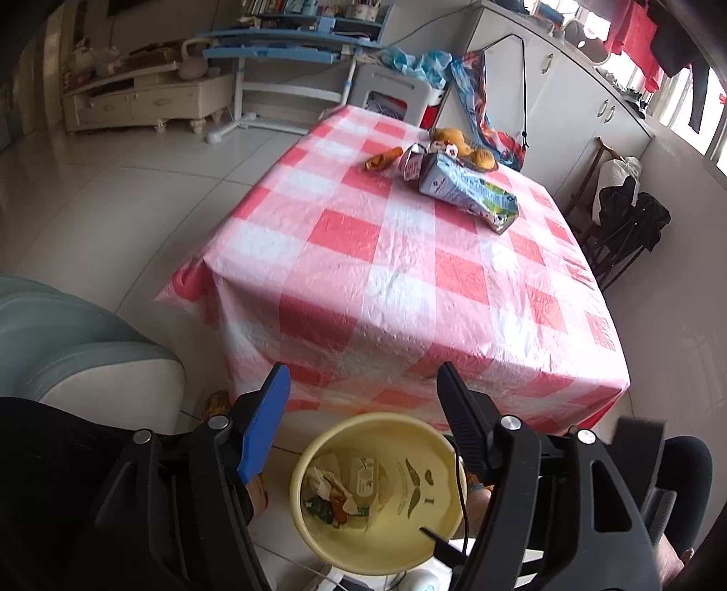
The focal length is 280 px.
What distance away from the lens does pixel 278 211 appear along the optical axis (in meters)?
0.24

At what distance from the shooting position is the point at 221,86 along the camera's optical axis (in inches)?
41.10

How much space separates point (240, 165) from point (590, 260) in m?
1.77

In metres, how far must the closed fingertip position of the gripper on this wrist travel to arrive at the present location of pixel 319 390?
0.22

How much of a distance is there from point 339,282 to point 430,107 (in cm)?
124.2

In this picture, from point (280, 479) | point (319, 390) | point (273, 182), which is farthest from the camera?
point (280, 479)

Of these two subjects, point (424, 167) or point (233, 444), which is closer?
point (233, 444)

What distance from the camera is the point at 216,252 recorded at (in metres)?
0.19

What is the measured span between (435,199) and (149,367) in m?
0.46

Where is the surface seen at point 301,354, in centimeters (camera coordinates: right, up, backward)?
(-5.6, -5.5, -25.2)

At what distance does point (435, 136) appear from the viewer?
445 millimetres

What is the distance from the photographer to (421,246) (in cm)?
26.3

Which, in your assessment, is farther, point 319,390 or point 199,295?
point 319,390

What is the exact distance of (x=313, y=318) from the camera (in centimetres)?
19.9

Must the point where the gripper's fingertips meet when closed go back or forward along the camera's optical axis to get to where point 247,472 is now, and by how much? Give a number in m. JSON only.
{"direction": "back", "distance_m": 0.069}

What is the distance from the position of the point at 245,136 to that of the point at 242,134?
0.103 ft

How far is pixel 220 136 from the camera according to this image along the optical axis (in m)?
1.11

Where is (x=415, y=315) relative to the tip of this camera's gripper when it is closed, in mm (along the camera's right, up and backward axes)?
(40, 20, -77)

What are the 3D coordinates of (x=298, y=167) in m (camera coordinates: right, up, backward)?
(-0.073, 0.148, -0.293)

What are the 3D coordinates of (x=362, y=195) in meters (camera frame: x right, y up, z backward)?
(0.001, 0.108, -0.289)

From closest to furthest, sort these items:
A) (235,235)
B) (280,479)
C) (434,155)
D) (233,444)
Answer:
1. (233,444)
2. (235,235)
3. (434,155)
4. (280,479)

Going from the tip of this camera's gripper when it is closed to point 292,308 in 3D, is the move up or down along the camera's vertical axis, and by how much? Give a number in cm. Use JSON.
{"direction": "up", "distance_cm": 2.5}

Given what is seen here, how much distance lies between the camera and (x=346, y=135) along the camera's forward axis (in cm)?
38.7

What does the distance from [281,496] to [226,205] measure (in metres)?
0.88

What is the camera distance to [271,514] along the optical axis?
0.39 m

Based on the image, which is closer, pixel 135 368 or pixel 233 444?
pixel 233 444

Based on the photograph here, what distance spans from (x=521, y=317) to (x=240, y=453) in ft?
0.85
